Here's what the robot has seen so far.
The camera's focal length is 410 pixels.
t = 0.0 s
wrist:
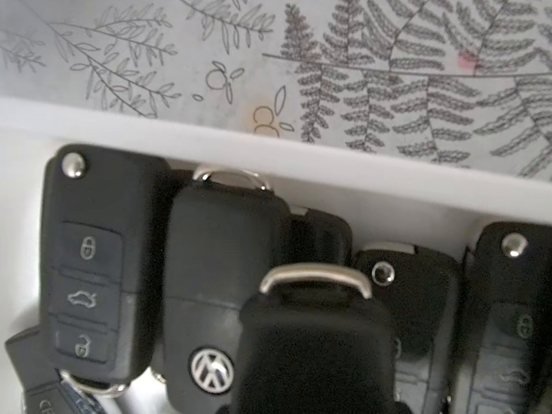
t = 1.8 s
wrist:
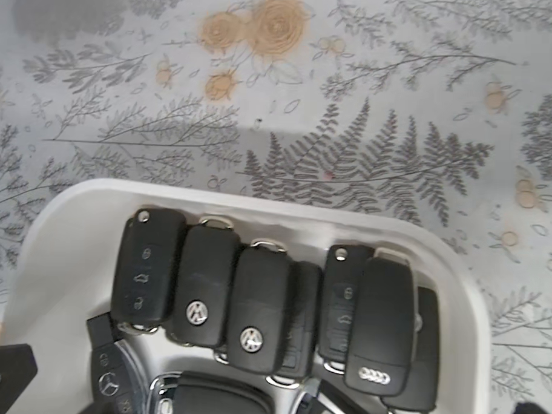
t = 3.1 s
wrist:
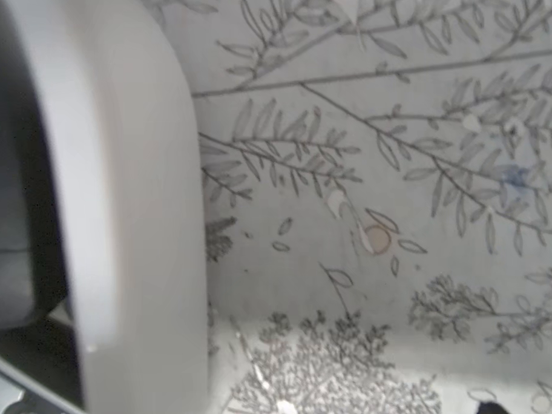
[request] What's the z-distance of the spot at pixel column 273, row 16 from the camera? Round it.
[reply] It's roughly 10 centimetres from the lens.
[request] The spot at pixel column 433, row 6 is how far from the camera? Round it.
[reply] That's 9 centimetres.
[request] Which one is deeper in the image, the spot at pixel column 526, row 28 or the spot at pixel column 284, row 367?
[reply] The spot at pixel column 284, row 367.
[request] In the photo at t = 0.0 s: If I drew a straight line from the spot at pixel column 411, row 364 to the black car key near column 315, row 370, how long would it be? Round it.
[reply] Straight line: 5 centimetres.
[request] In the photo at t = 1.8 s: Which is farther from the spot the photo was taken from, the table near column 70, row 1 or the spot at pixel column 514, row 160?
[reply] The table near column 70, row 1 sits farther back.
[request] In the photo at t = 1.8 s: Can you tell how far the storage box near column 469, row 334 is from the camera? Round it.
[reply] About 18 centimetres.
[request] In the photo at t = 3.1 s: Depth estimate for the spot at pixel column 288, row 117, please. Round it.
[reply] About 10 centimetres from the camera.
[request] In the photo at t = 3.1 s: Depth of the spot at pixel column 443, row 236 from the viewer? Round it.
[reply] That's 10 centimetres.
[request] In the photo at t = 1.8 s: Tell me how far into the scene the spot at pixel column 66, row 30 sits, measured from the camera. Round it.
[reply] About 33 centimetres from the camera.
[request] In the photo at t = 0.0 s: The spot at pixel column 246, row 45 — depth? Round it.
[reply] 13 centimetres from the camera.
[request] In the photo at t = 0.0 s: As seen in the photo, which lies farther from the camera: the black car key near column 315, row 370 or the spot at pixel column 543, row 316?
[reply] That would be the spot at pixel column 543, row 316.
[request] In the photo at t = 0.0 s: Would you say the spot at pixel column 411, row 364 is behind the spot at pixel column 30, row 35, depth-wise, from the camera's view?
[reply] no
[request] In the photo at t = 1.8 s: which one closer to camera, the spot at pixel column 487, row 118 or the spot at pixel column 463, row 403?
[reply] The spot at pixel column 463, row 403 is closer to the camera.
